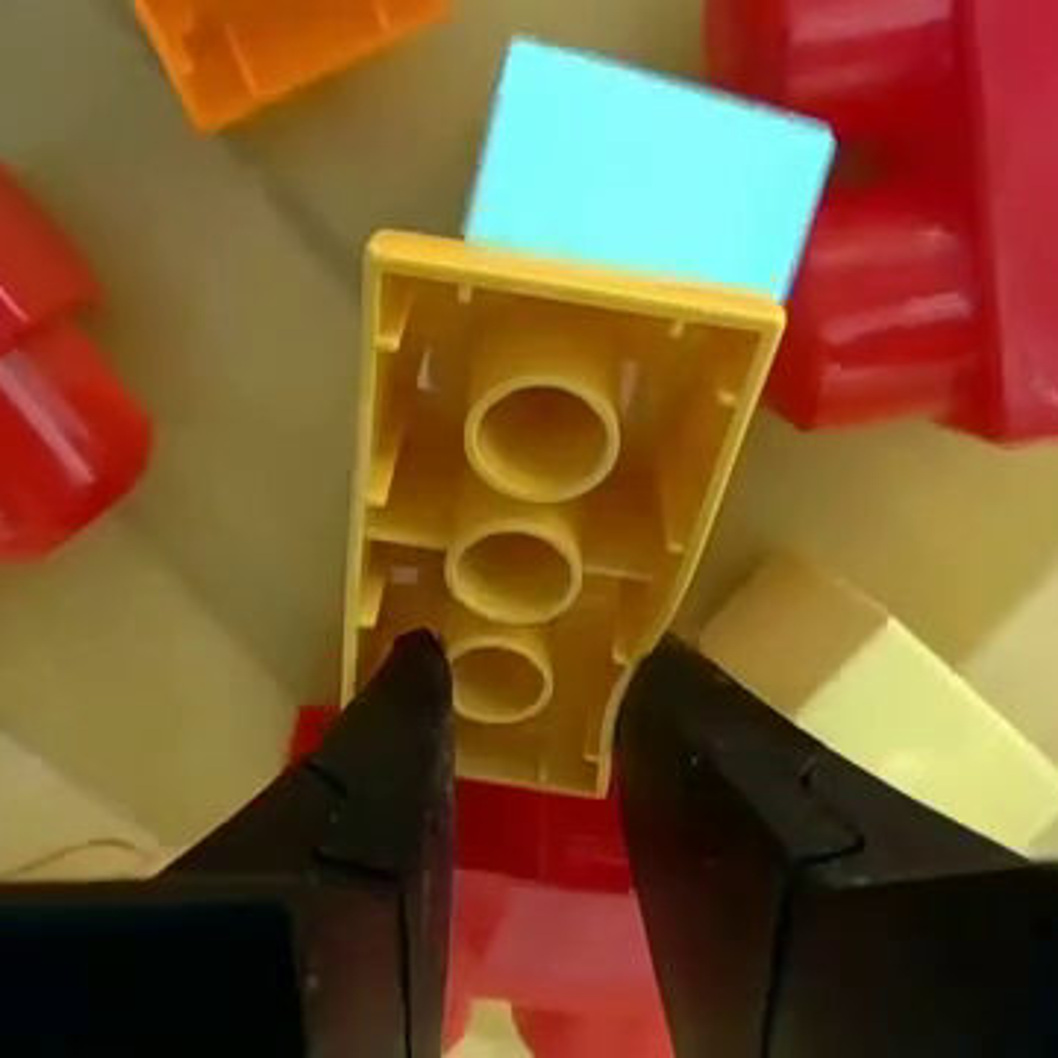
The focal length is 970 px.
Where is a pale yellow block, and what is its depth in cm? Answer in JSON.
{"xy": [800, 636], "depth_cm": 11.3}
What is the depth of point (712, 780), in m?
0.07
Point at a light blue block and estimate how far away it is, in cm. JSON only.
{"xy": [656, 177], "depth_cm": 8.5}
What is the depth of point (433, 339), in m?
0.09
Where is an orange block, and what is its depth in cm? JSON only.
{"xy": [245, 48], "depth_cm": 10.3}
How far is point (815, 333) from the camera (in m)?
0.10
